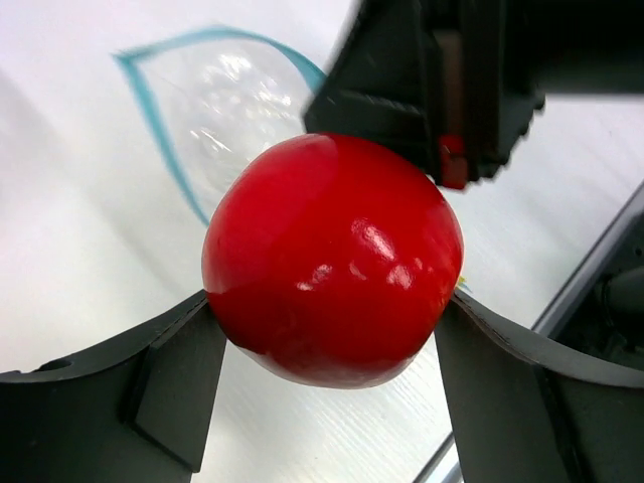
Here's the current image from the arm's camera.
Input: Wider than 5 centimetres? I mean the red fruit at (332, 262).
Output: yes
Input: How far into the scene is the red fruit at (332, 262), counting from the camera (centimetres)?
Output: 9.6
